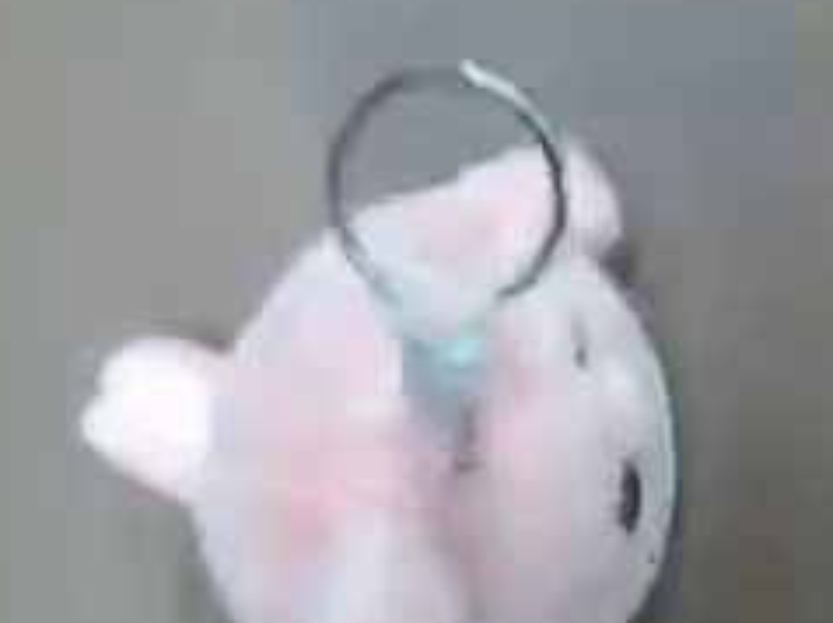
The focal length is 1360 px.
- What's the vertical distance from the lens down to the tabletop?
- 24.8 cm
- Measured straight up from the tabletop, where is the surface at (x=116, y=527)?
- 0.0 cm
